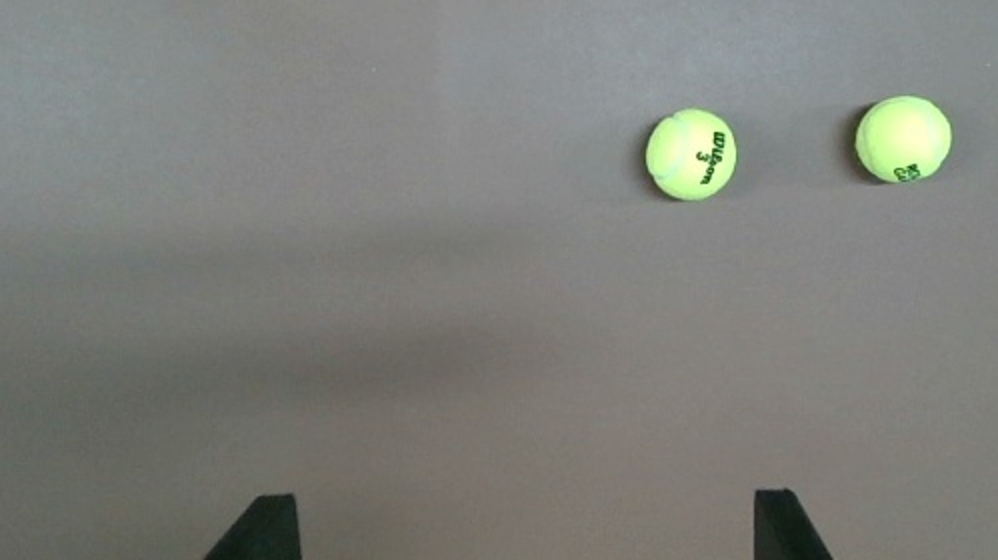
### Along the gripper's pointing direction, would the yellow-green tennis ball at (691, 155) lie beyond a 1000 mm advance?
No.

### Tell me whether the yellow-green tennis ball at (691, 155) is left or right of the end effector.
Right.

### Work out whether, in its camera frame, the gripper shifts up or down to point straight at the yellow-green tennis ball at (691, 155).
Up.

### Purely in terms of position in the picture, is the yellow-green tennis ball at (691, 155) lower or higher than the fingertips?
Higher.

